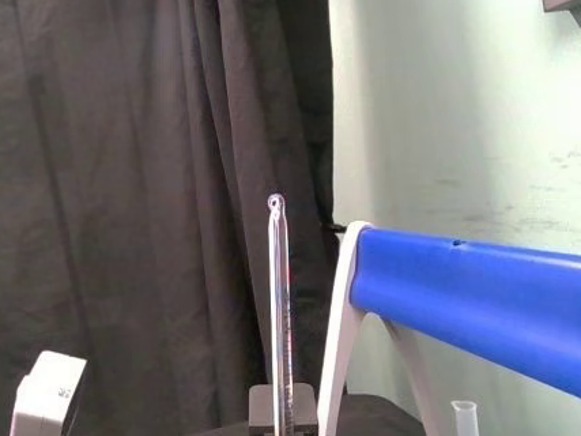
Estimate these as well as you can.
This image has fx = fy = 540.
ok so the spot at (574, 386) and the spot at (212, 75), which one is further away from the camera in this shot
the spot at (212, 75)

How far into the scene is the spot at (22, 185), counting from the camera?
approximately 43 in

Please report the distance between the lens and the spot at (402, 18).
approximately 40 in

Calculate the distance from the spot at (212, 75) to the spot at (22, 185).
approximately 19 in

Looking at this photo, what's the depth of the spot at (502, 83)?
approximately 33 in

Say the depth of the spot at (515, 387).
approximately 35 in

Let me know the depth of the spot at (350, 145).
approximately 51 in

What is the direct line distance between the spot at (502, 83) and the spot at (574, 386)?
approximately 25 in

